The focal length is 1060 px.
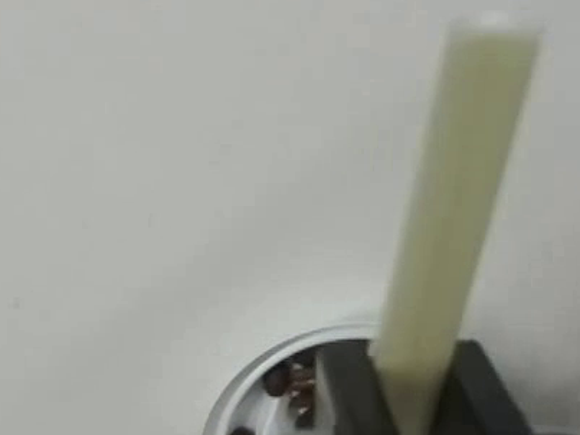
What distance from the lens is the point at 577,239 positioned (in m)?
0.30

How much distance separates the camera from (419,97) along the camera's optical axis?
28.9cm

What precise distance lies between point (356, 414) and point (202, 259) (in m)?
0.17

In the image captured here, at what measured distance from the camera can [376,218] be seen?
30.0 centimetres

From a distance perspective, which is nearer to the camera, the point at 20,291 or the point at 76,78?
the point at 76,78

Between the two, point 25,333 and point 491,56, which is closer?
point 491,56

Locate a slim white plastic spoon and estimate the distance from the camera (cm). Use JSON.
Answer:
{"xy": [465, 187], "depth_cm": 14.9}

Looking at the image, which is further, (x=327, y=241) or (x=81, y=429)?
(x=81, y=429)

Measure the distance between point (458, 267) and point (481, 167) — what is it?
1.6cm

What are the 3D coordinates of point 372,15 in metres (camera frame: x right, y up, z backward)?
(0.021, 0.052, -0.282)

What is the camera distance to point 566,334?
312 mm

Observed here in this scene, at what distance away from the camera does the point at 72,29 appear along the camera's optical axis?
0.28 m

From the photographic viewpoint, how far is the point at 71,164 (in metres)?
0.29

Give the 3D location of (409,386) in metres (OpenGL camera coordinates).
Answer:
(0.018, -0.026, -0.162)

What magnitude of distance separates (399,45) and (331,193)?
0.145 ft

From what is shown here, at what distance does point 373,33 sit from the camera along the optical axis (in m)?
0.28

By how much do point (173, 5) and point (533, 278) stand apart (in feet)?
0.41

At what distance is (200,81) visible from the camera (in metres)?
0.29
